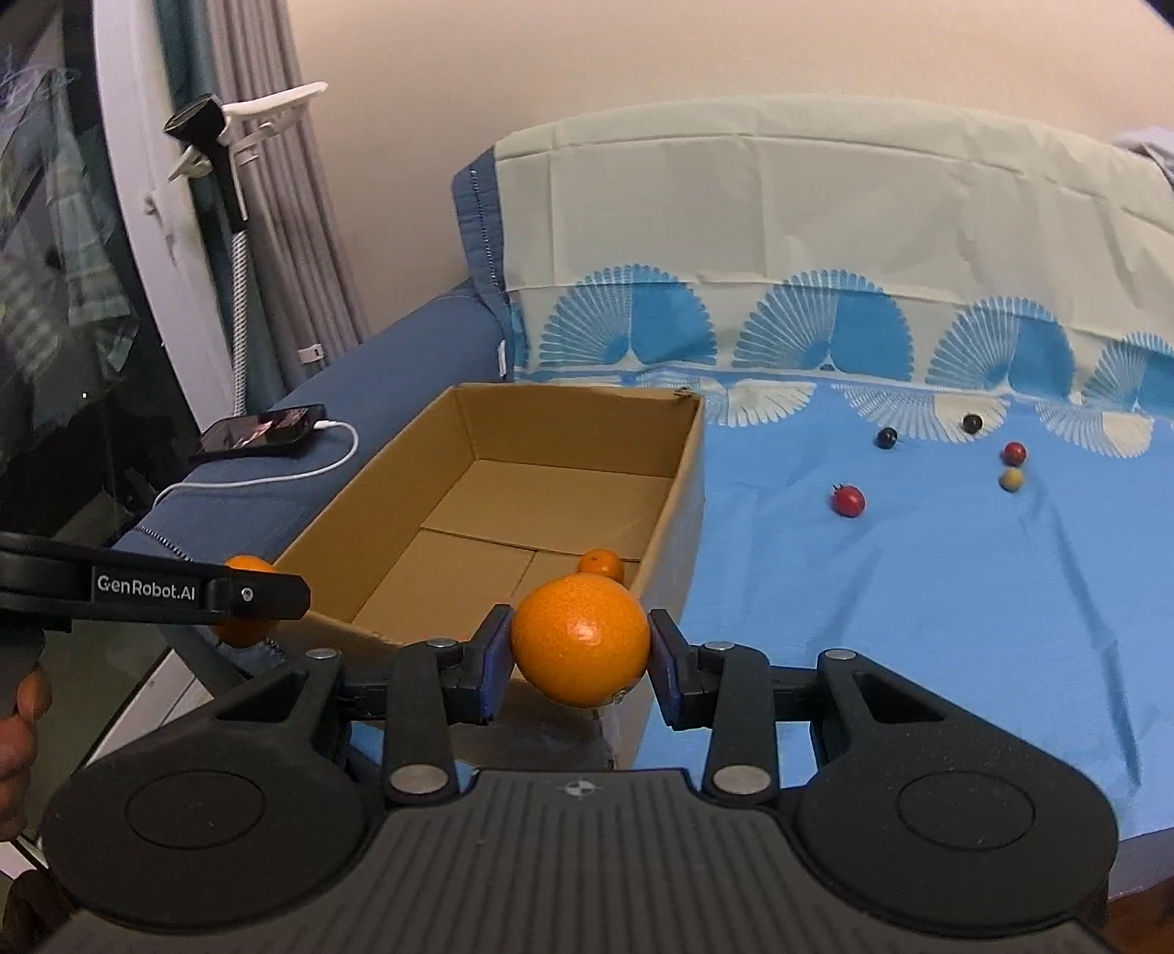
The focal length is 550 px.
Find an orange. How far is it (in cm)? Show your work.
Location: (580, 641)
Edges: (525, 677), (637, 600)
Span in the image = √((637 - 525)² + (677 - 600)²) = 136 px
Physical span ≈ 3.2 cm
Depth = focal length · physical span / span in the image = 550 · 3.2 / 136 = 12.9 cm
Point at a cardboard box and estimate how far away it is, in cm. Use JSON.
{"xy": [486, 498], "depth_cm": 60.0}
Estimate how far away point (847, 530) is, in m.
0.512
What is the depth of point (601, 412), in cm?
56.9
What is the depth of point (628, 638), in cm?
12.2
